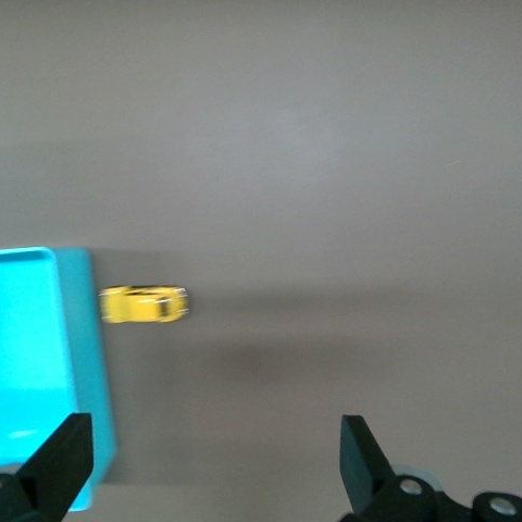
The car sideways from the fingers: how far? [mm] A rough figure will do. Left: 142 mm.
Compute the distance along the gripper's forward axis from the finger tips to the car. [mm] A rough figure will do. 367 mm.
